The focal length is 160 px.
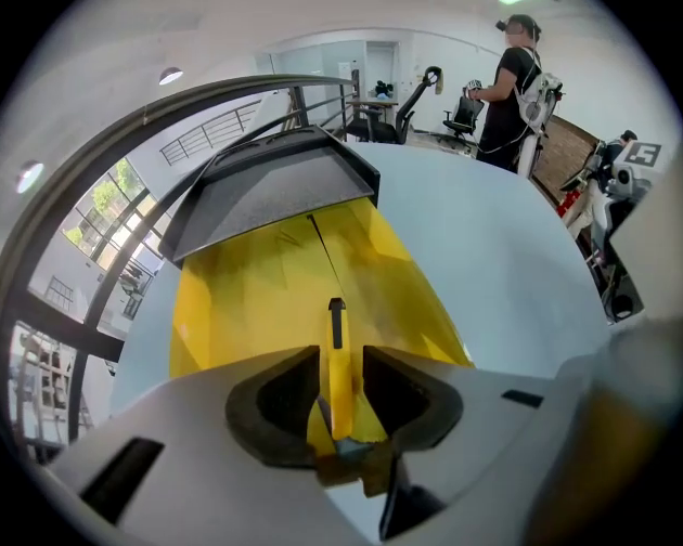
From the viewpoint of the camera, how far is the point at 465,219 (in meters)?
0.19

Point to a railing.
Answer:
[213, 98]

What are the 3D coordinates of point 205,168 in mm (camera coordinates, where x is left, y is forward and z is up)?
(215, 187, 165)

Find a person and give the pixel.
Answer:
[518,78]

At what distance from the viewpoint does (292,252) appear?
170 millimetres

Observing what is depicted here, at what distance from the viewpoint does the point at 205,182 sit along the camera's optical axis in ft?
0.57

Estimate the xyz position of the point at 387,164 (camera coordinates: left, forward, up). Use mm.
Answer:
(-91, 280, 214)

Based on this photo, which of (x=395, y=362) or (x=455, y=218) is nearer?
(x=395, y=362)

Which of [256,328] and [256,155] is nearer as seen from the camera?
[256,328]

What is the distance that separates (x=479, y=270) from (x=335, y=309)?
0.546ft

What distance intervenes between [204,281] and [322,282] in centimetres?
13.0

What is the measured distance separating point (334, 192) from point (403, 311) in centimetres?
11.8

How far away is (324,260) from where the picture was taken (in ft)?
0.53

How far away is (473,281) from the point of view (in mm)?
148

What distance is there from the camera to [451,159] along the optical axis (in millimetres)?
294

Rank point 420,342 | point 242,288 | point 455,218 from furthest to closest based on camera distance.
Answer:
1. point 455,218
2. point 242,288
3. point 420,342

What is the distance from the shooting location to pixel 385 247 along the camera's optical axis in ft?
0.45

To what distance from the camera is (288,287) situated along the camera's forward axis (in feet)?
0.50

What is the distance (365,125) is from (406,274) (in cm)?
170.1
